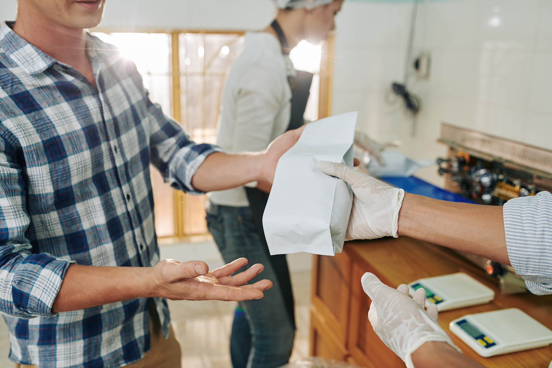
the white paper bag at (311, 191) est. width - 13.5 cm.
deeper object, the latex glove at (402, 317) vs the dark apron - The dark apron.
the digital kitchen scale at (452, 291) / the latex glove at (402, 317) distance - 40.3 cm.
